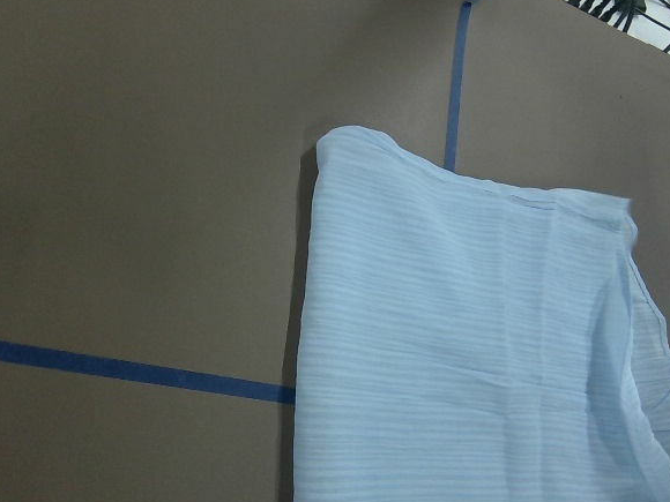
Input: From where this photo was taken, how far away is the surface at [458, 494]?
Output: ~345 mm.
Input: Tell me the distance from the camera to the surface at [158, 436].
Output: ~292 mm.
Input: From the camera, how far is the surface at [194, 16]?
Output: ~359 mm.
Input: depth of the surface at [627, 399]
Output: ~420 mm.
Input: Looking at this photo, what's the depth of the surface at [593, 416]?
Output: ~400 mm.
Input: What's the z-distance of the surface at [637, 480] from the camera?
Output: ~404 mm.
Input: What's the distance to the surface at [262, 259] from the camera position?
Output: ~338 mm.
